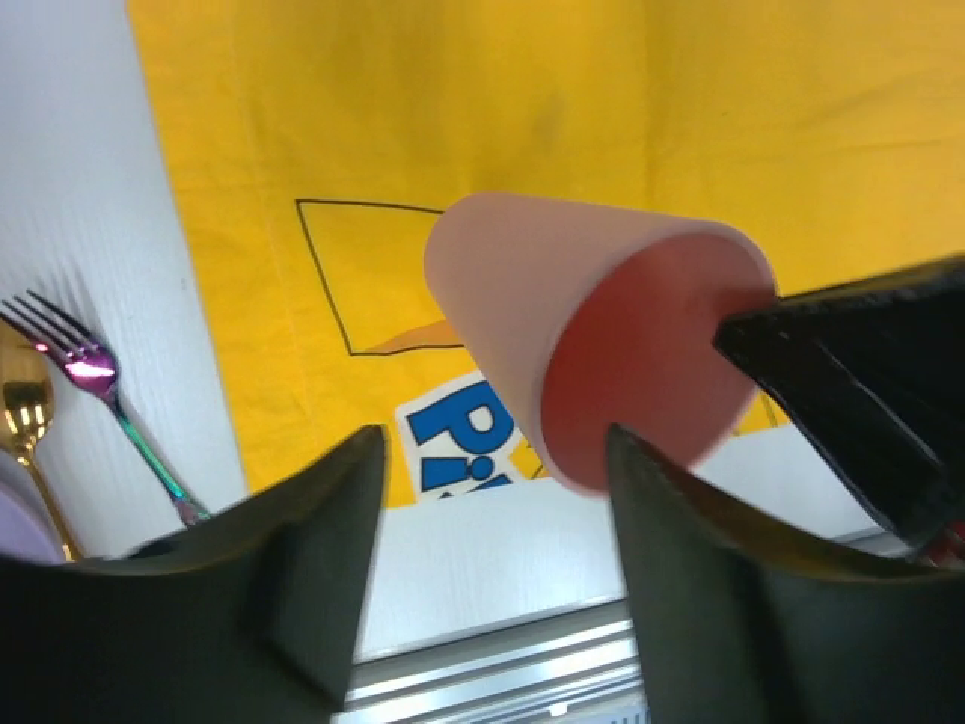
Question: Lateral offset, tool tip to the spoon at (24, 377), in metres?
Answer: 0.242 metres to the left

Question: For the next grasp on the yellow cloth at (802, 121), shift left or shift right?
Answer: Right

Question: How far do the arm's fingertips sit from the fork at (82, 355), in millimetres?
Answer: 271 millimetres

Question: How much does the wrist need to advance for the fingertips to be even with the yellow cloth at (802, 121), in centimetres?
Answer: 27.7 centimetres

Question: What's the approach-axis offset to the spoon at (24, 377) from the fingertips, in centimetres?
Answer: 10.4 centimetres

